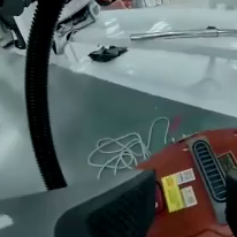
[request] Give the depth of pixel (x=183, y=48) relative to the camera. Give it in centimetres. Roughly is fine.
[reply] 70
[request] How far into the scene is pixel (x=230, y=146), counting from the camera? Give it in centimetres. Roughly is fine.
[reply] 27
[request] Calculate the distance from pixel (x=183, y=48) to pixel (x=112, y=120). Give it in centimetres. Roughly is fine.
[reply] 56
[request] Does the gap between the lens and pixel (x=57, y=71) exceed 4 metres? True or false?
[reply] false
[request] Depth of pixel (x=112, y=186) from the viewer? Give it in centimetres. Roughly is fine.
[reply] 10
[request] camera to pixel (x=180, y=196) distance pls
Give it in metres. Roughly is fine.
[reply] 0.26
